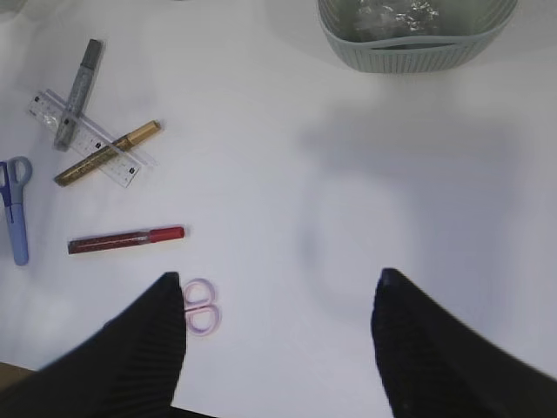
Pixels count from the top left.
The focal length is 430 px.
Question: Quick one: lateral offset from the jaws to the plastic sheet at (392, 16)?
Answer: That's 0.114 meters to the right.

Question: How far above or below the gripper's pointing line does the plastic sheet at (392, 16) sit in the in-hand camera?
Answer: Just 0.057 meters up.

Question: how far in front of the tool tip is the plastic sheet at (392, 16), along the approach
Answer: About 0.328 meters, forward only.

